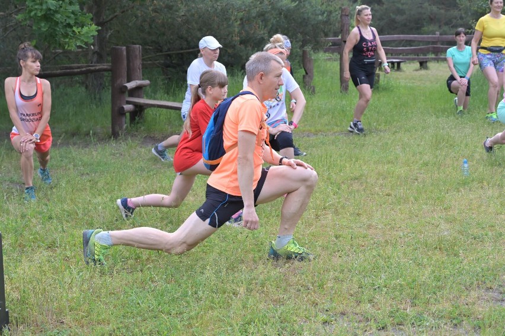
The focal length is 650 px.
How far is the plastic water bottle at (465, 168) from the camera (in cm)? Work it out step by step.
Opposite edges: (465, 158), (465, 176)
Real size: about 20.5 cm
Apparent size = 176 - 158 = 18 px
Distance = focal length * real size / apparent size = 650 * 20.5 / 18 = 740.3 cm
